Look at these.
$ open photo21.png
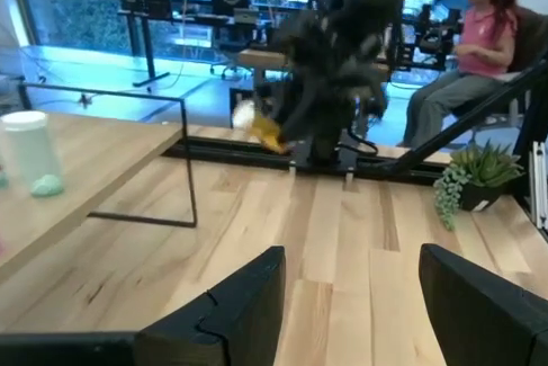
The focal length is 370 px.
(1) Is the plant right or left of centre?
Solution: Right
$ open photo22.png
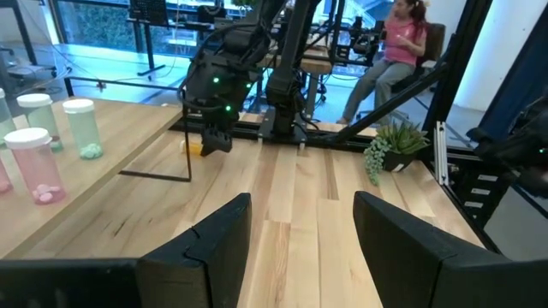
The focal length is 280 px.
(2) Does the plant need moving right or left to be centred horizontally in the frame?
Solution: Left
